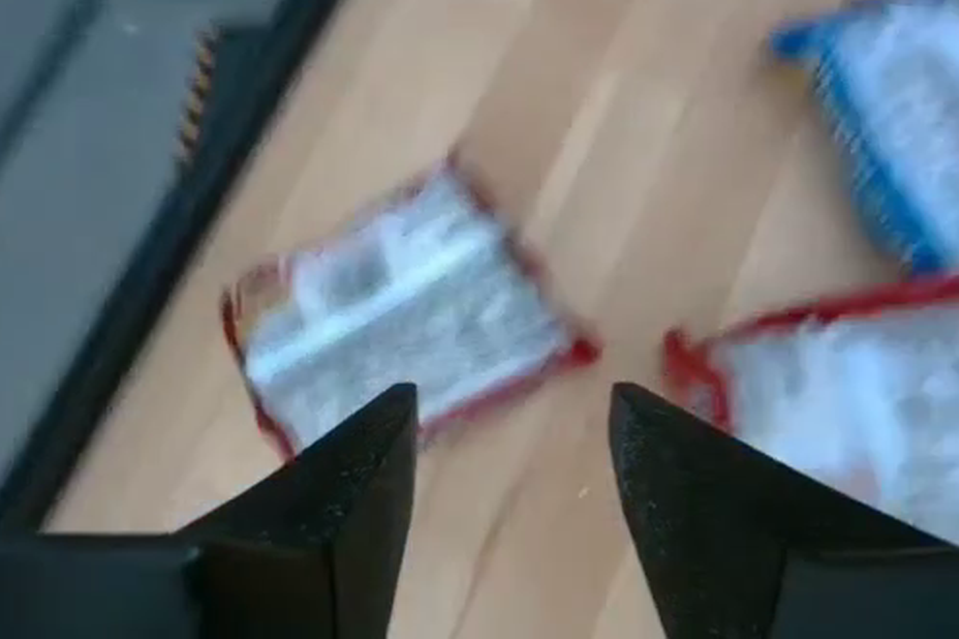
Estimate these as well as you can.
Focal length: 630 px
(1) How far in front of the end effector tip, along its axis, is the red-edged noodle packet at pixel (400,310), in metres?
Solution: 0.146
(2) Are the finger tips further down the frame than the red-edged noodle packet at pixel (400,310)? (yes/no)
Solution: yes
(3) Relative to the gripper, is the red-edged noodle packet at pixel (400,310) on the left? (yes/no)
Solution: yes
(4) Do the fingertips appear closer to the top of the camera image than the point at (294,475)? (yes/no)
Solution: yes
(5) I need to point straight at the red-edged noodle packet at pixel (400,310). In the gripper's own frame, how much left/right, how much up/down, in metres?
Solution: left by 0.033, down by 0.038
